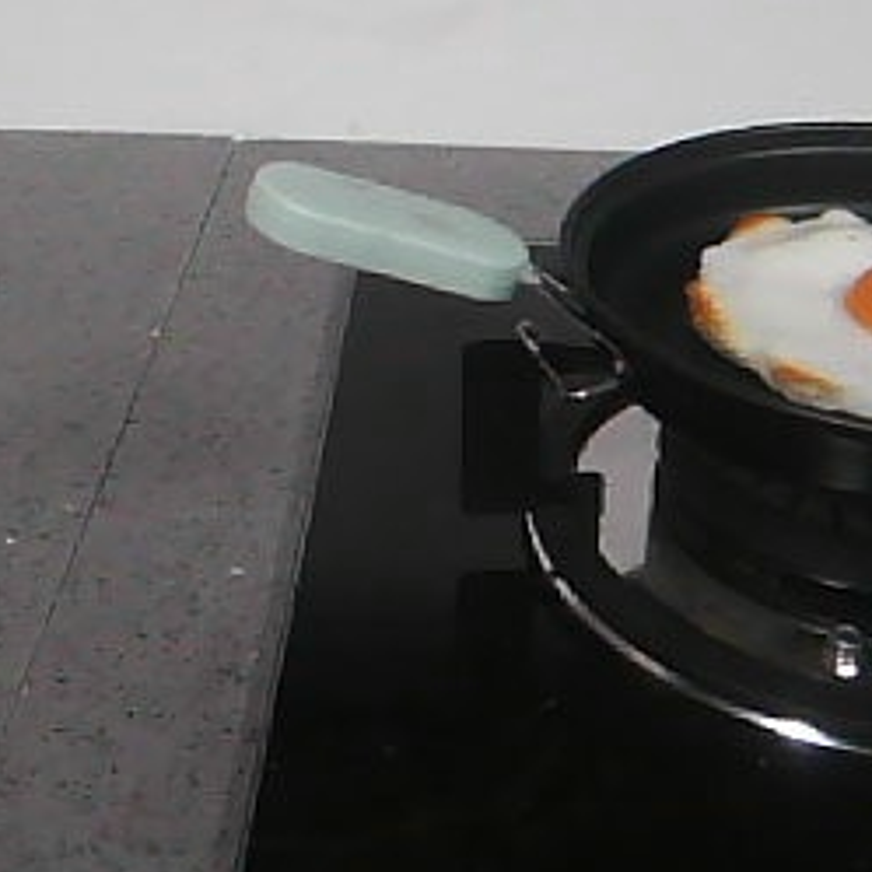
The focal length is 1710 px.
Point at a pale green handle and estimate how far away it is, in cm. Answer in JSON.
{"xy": [337, 218], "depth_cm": 37.1}
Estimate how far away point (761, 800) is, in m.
0.369
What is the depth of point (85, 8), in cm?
69.9
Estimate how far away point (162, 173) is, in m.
0.683
